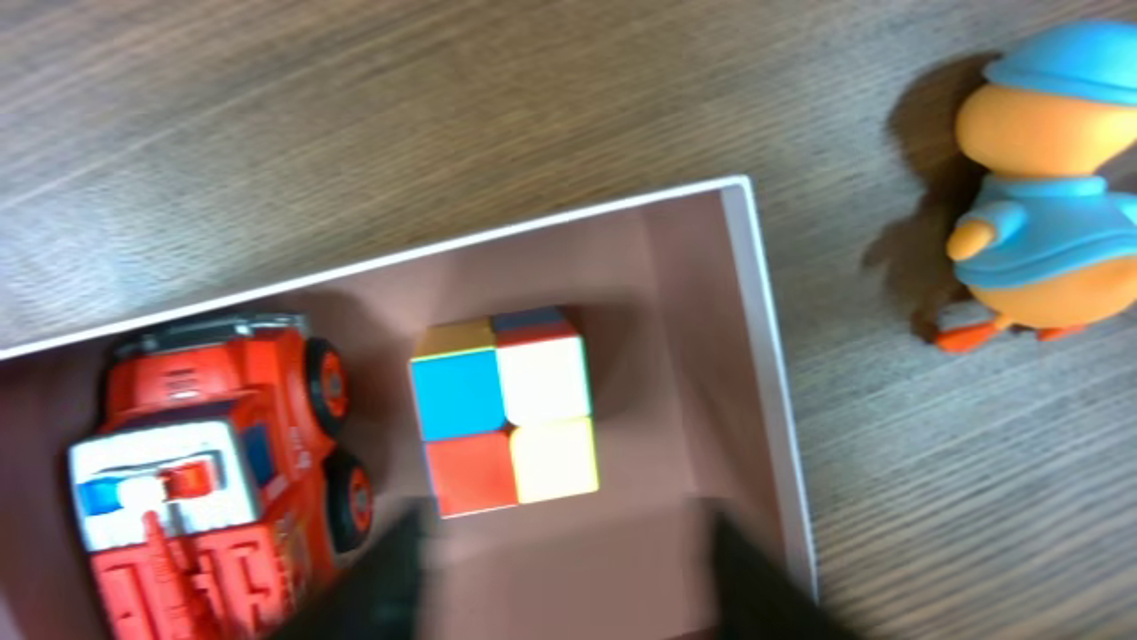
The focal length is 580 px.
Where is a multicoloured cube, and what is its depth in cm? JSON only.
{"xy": [500, 367], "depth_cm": 16.5}
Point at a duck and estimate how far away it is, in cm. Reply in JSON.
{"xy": [1043, 237], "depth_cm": 19.1}
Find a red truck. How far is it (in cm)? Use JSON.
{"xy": [222, 489], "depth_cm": 14.6}
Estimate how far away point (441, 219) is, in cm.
20.5
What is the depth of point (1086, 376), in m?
0.249
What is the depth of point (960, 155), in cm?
22.4
